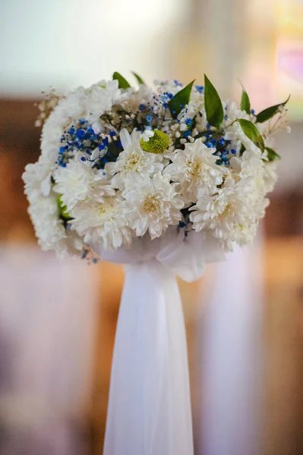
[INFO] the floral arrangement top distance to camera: 725 millimeters
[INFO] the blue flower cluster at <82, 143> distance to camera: 767 millimeters
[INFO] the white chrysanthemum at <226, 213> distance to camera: 732 millimeters
